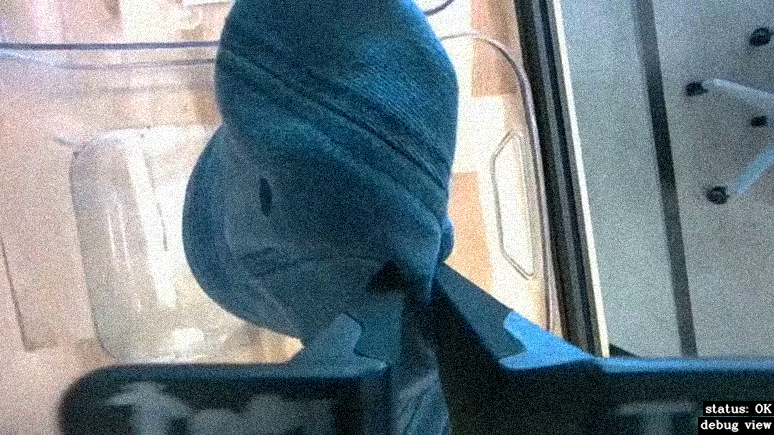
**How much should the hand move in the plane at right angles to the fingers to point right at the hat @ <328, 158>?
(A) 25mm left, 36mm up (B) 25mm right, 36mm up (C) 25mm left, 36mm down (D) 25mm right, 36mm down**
(A) 25mm left, 36mm up

